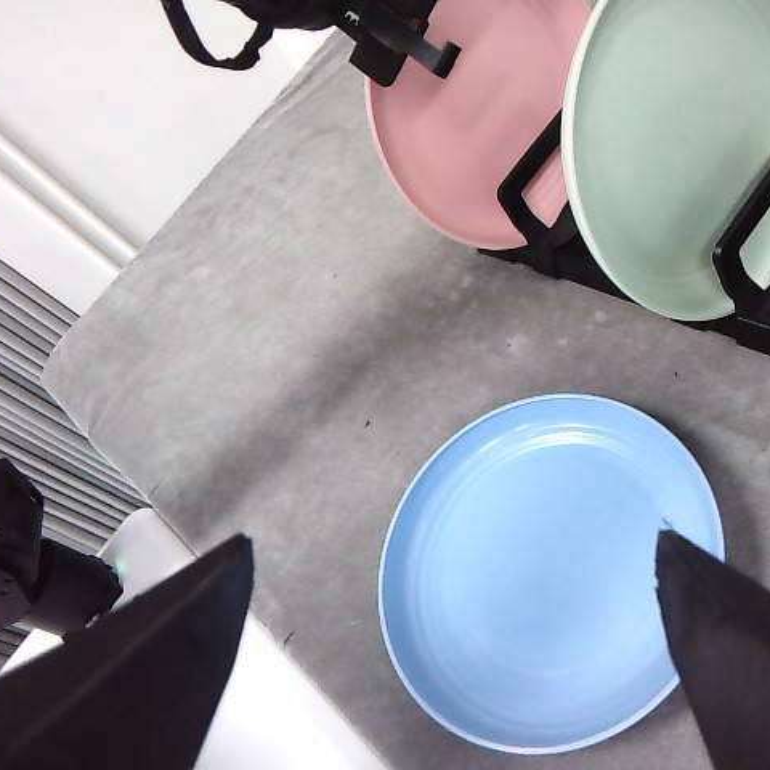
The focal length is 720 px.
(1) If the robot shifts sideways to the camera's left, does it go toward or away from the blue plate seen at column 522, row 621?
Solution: away from
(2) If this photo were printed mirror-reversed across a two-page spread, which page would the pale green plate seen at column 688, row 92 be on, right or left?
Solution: left
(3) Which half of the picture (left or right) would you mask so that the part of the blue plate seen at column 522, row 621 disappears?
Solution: right
